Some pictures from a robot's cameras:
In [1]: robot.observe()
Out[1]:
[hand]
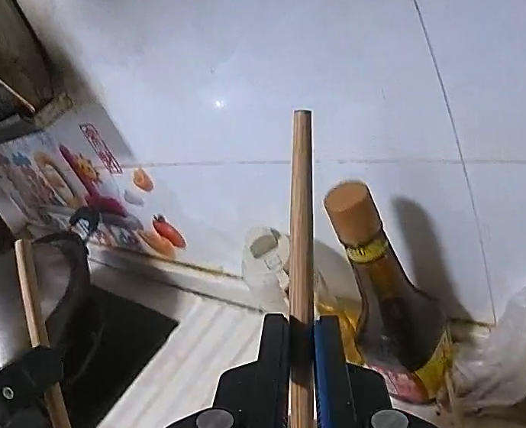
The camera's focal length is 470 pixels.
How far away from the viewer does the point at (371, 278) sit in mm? 344 millimetres.
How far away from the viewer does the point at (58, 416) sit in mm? 187 millimetres.
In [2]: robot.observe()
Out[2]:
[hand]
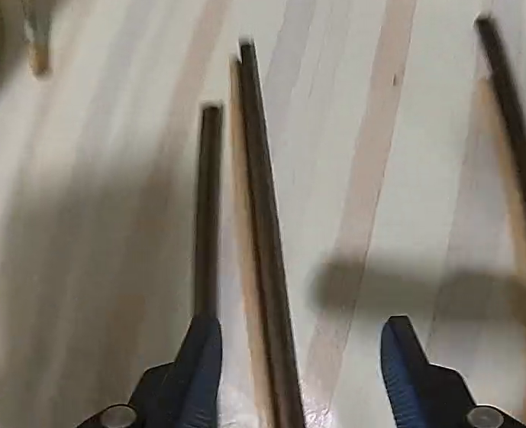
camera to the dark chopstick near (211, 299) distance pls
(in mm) 181 millimetres.
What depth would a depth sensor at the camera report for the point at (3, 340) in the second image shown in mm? 200 millimetres.
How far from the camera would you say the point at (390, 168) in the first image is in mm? 339 millimetres.
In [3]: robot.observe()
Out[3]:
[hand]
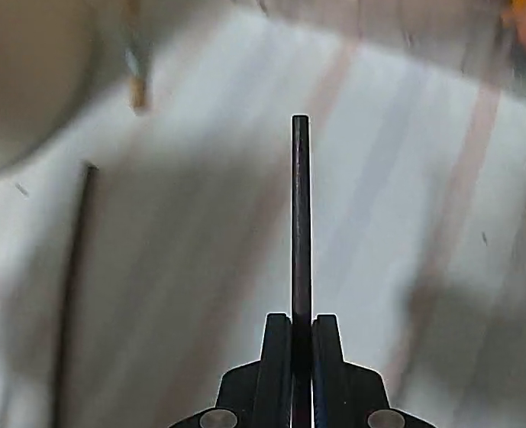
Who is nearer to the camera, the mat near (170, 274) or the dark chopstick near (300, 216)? The dark chopstick.
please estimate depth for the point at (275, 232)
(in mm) 209 millimetres.
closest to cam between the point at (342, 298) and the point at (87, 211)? The point at (342, 298).
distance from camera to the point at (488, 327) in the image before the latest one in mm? 149 millimetres.
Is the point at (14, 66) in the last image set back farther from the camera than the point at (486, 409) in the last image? Yes.
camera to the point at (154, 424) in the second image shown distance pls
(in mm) 77 millimetres.
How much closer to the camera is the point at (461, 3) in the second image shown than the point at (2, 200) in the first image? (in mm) 987 millimetres.
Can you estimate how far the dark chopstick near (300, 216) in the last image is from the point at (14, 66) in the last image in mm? 173 millimetres.
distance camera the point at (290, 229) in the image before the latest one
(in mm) 176 millimetres.
